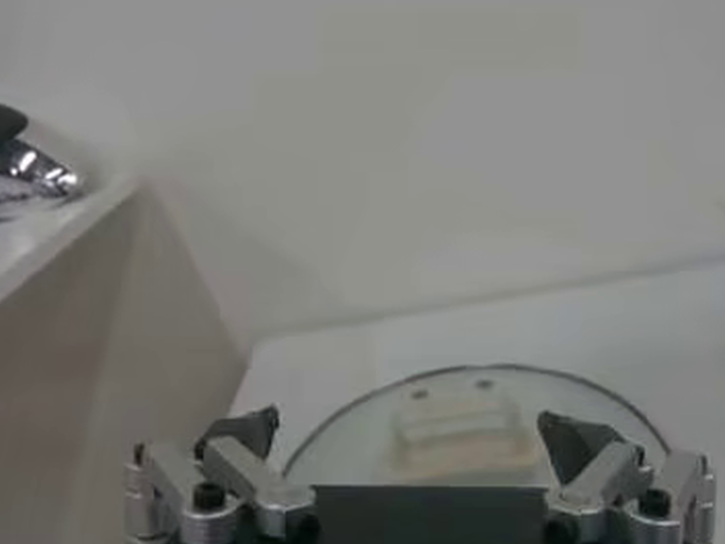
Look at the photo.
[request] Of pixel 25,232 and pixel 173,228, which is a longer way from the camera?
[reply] pixel 173,228
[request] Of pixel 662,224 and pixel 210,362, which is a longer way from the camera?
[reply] pixel 210,362
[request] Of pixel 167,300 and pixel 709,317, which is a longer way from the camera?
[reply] pixel 167,300
